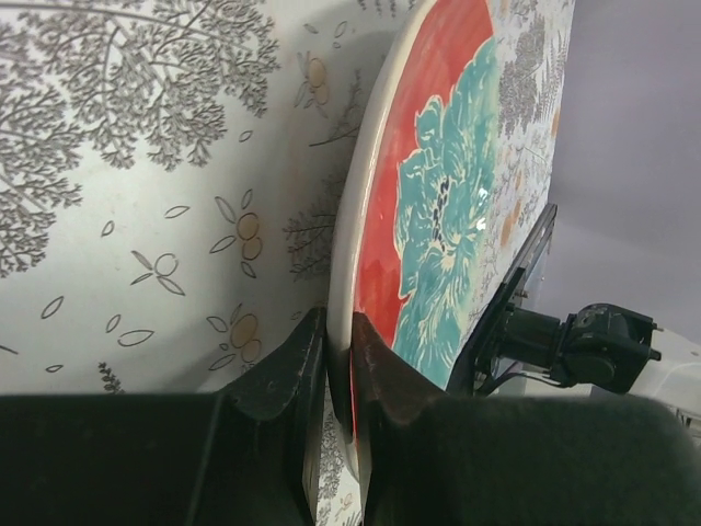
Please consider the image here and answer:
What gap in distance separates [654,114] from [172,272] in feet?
2.166

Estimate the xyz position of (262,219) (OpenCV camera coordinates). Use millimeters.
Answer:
(-27, -16, 146)

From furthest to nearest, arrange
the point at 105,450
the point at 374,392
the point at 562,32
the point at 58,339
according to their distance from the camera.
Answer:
the point at 562,32, the point at 58,339, the point at 374,392, the point at 105,450

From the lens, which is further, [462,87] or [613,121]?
[613,121]

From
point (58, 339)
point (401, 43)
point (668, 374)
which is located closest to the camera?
point (58, 339)

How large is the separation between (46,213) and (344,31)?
12.2 cm

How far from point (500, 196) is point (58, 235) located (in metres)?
0.381

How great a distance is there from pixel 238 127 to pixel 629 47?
605 mm

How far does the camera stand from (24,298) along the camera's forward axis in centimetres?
9.1

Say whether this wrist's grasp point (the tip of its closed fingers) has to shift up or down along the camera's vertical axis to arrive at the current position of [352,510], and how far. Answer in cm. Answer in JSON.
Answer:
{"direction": "down", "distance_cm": 13.2}

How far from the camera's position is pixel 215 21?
114 millimetres

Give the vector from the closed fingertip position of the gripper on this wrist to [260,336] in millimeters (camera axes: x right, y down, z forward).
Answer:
(-29, 8, 8)

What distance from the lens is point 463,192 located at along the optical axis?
258mm

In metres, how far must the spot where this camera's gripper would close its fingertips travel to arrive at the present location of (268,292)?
0.028

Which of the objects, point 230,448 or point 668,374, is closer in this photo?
point 230,448

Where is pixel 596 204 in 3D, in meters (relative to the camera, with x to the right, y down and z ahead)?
(0.395, -0.097, 0.661)

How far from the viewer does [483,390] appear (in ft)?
1.643

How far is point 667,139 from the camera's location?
1.845 ft

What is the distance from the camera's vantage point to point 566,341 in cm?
45.8

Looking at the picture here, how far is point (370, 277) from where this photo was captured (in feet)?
0.555

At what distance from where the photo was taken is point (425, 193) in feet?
0.700

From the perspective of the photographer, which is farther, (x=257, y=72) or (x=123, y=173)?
(x=257, y=72)

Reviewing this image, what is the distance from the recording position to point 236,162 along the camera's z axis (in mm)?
131

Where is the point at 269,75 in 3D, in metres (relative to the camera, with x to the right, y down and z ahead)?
(-0.023, -0.060, 0.135)

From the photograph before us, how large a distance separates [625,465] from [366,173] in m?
0.091

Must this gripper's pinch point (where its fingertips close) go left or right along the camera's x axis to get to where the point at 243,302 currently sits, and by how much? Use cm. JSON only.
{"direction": "left", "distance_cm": 3.2}

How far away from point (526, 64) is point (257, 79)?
0.344 m
